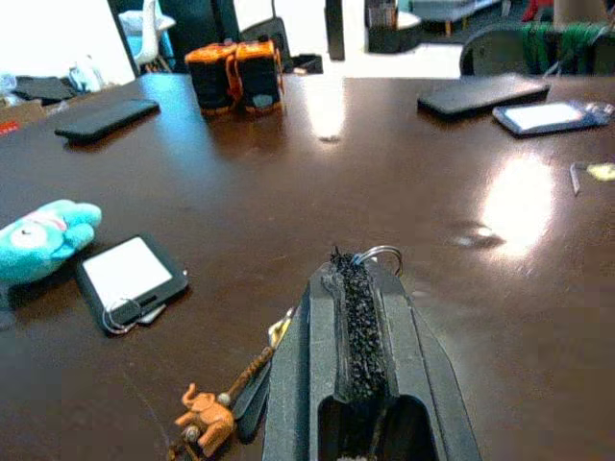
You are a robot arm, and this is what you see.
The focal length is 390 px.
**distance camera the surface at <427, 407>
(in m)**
The camera is 0.065 m from the surface at <427, 407>.

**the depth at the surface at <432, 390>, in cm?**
Approximately 6.8 cm.

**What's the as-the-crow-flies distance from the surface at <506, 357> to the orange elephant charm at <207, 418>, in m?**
Just about 0.171 m.

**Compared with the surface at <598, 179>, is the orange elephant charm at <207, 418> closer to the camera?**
Yep

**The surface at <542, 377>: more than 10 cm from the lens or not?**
Yep

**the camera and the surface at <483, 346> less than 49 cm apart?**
Yep

